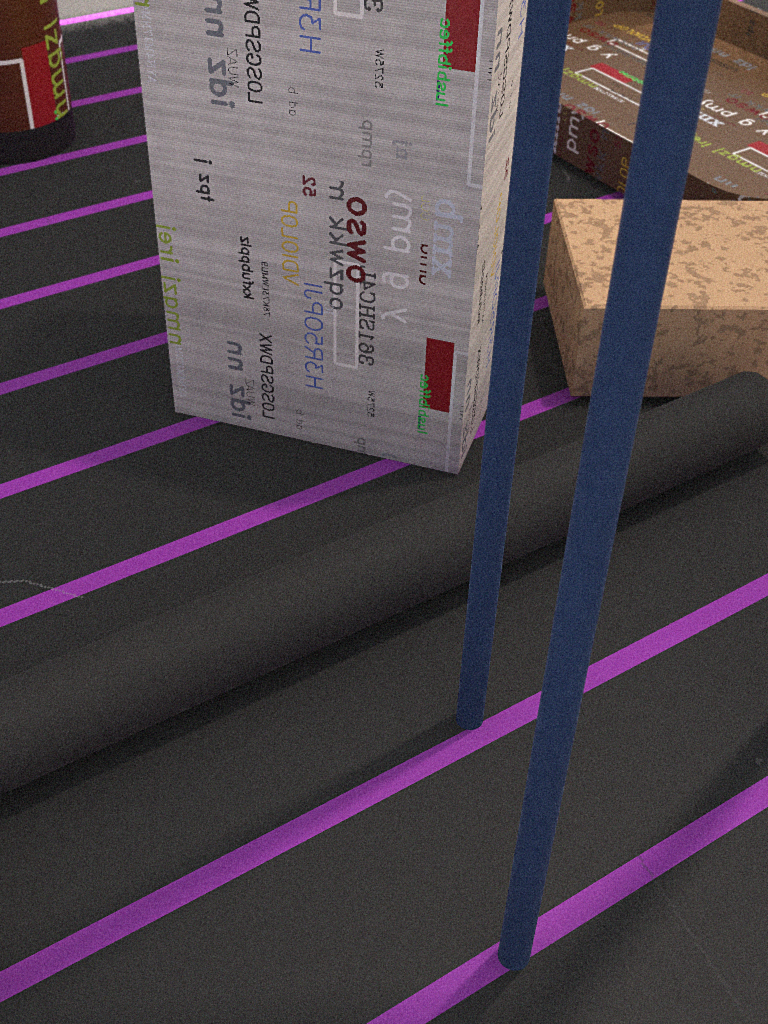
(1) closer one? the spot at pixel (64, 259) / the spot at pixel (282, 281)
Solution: spot at pixel (282, 281)
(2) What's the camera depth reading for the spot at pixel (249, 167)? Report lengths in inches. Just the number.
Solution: 13.6
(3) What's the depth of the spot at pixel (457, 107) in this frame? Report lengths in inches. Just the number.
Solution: 12.4
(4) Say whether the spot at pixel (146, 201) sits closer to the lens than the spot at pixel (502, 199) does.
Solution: no
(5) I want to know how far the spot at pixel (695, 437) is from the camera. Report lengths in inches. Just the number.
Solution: 14.8
